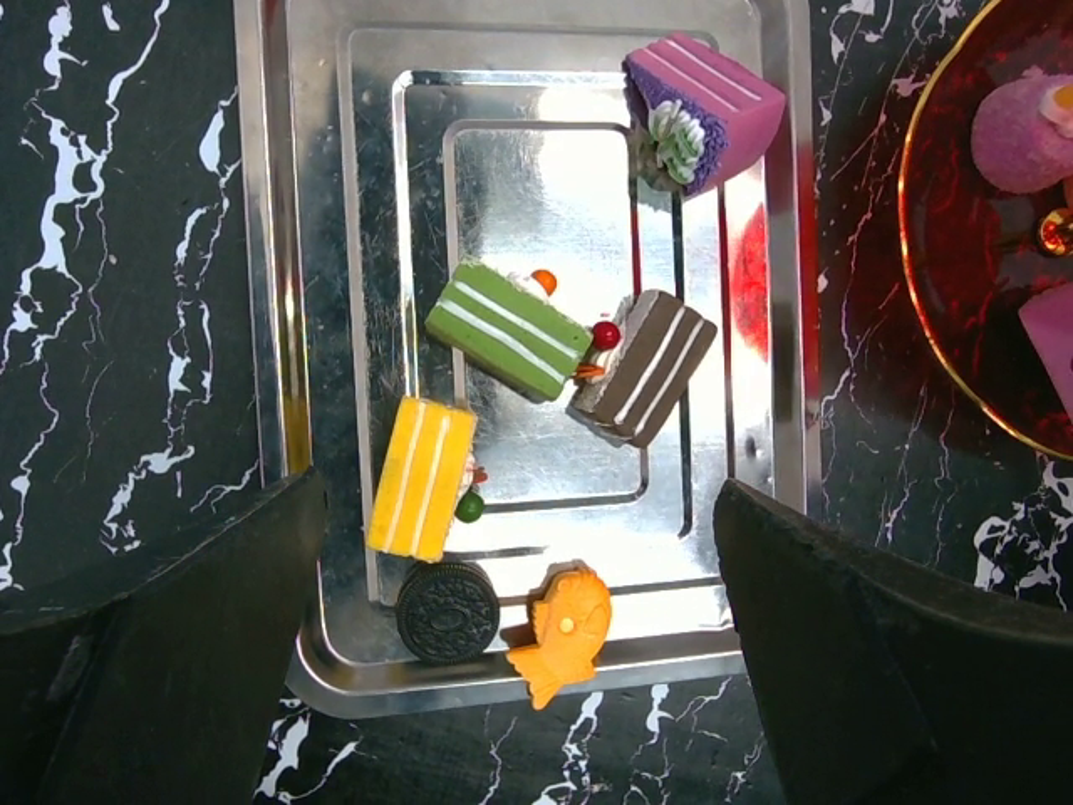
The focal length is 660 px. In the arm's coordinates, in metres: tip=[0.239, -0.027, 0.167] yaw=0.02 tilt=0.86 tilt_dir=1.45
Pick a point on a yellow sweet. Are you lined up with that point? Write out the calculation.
Yellow sweet: at (430, 445)
Going straight down, the gripper lands at: (471, 447)
Offset right in the picture ~ -0.017 m
Offset up in the picture ~ 0.002 m
Picture right, in the arm's axes = (cos(yaw), sin(yaw)) = (cos(0.02), sin(0.02)) = (1.000, 0.020)
Picture up, in the arm's axes = (-sin(yaw), cos(yaw)) = (-0.020, 1.000)
Move = offset right * picture right + offset up * picture up = -0.017 * (1.000, 0.020) + 0.002 * (-0.020, 1.000) = (-0.017, 0.002) m
Goal = tip + move = (0.239, -0.027) + (-0.017, 0.002) = (0.222, -0.025) m
Distance to move = sqrt((-0.017)**2 + 0.002**2) = 0.017 m
Lined up (within 0.02 m)? 0.017 < 0.02, so yes
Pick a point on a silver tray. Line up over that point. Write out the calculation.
Silver tray: at (453, 133)
Going straight down, the gripper lands at: (471, 447)
Offset right in the picture ~ -0.006 m
Offset up in the picture ~ 0.140 m
Picture right, in the arm's axes = (cos(yaw), sin(yaw)) = (cos(0.02), sin(0.02)) = (1.000, 0.020)
Picture up, in the arm's axes = (-sin(yaw), cos(yaw)) = (-0.020, 1.000)
Move = offset right * picture right + offset up * picture up = -0.006 * (1.000, 0.020) + 0.140 * (-0.020, 1.000) = (-0.009, 0.140) m
Goal = tip + move = (0.239, -0.027) + (-0.009, 0.140) = (0.230, 0.113) m
Distance to move = sqrt((-0.009)**2 + 0.140**2) = 0.140 m
Already lined up (within 0.02 m)? 0.140 >= 0.02, so no
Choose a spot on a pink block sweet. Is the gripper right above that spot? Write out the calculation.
Pink block sweet: at (725, 109)
Going straight down, the gripper lands at: (471, 447)
Offset right in the picture ~ 0.099 m
Offset up in the picture ~ 0.135 m
Picture right, in the arm's axes = (cos(yaw), sin(yaw)) = (cos(0.02), sin(0.02)) = (1.000, 0.020)
Picture up, in the arm's axes = (-sin(yaw), cos(yaw)) = (-0.020, 1.000)
Move = offset right * picture right + offset up * picture up = 0.099 * (1.000, 0.020) + 0.135 * (-0.020, 1.000) = (0.096, 0.137) m
Goal = tip + move = (0.239, -0.027) + (0.096, 0.137) = (0.335, 0.110) m
Distance to move = sqrt(0.096**2 + 0.137**2) = 0.167 m
Lined up (within 0.02 m)? 0.167 >= 0.02, so no
